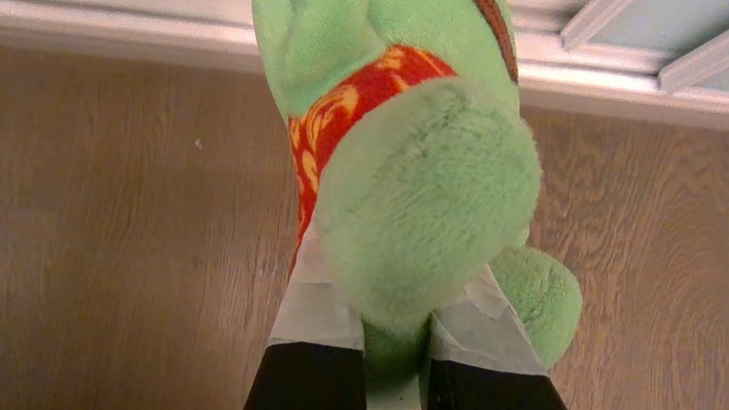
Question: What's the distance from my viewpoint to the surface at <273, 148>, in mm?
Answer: roughly 627 mm

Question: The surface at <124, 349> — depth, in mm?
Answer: roughly 580 mm

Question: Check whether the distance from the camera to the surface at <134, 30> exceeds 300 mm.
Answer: yep

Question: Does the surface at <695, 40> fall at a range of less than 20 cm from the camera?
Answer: nope

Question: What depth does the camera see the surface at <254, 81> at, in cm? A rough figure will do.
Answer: roughly 63 cm

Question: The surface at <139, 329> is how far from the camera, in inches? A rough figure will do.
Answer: roughly 23 in

